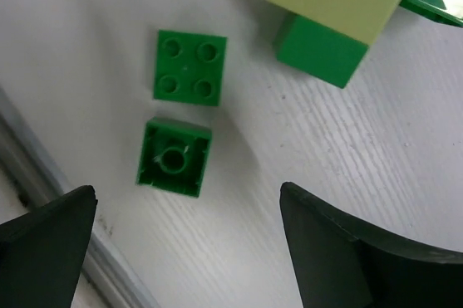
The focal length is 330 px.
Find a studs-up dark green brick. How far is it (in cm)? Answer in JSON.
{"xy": [190, 67], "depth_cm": 14.7}
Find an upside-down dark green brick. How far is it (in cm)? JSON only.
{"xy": [174, 157], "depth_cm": 16.2}
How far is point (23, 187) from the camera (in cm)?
19.2
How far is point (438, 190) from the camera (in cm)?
17.6
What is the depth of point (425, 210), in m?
0.18
